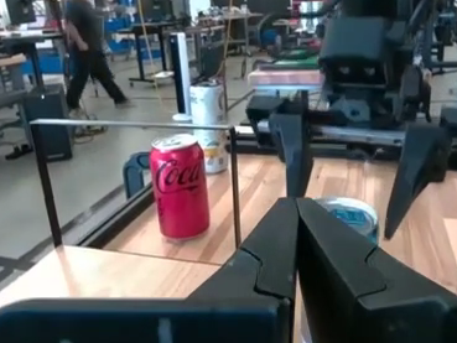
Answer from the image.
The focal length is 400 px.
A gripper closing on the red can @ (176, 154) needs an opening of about 2.6in.
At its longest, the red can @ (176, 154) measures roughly 5.0in.
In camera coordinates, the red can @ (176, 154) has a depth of 18.4in.
